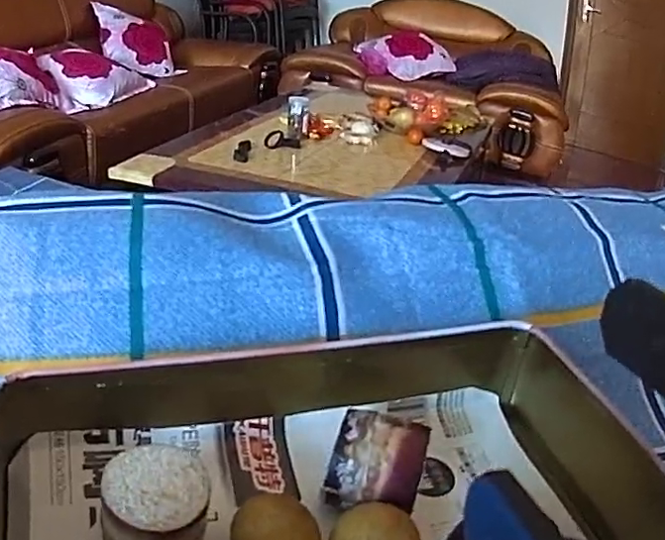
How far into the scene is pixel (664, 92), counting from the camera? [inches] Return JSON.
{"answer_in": 146}
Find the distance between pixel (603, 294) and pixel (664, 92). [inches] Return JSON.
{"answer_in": 169}
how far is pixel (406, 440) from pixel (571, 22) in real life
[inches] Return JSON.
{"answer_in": 167}
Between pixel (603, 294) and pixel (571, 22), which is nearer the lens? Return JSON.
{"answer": "pixel (603, 294)"}
